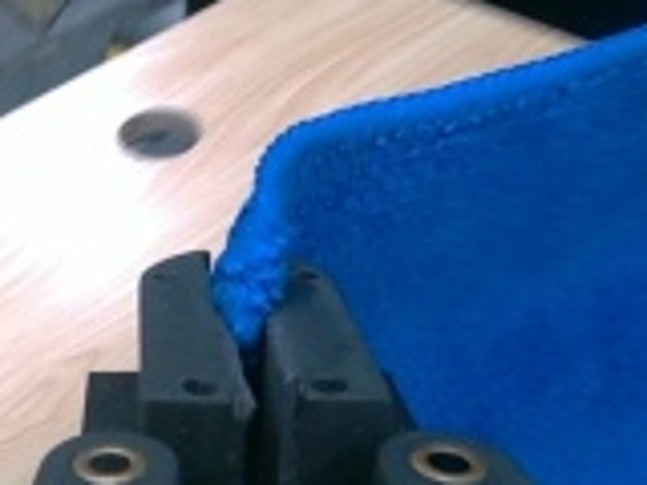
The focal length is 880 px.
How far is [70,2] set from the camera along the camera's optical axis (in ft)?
5.776

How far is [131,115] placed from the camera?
526 millimetres

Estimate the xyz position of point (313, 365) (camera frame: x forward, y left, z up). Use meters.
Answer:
(0.083, 0.001, -0.011)

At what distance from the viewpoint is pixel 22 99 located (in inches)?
60.37

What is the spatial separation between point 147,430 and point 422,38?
1.831ft

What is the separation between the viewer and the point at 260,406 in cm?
8.9

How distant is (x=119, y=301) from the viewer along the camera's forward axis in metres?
0.415

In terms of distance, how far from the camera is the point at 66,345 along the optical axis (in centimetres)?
39.2

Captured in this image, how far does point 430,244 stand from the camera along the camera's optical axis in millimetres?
144

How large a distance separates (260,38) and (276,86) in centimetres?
6.0

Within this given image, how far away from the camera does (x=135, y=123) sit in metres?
0.523

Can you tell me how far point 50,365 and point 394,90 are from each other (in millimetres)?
292

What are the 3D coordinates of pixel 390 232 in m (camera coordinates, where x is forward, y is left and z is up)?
(0.136, -0.009, 0.001)

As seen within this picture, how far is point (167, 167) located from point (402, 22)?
218mm

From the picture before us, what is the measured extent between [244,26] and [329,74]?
8.0 centimetres

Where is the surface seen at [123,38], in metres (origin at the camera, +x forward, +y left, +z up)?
(1.688, 0.392, 0.400)

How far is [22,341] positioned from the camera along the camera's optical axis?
39.1 cm

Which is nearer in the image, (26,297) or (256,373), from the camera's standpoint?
(256,373)
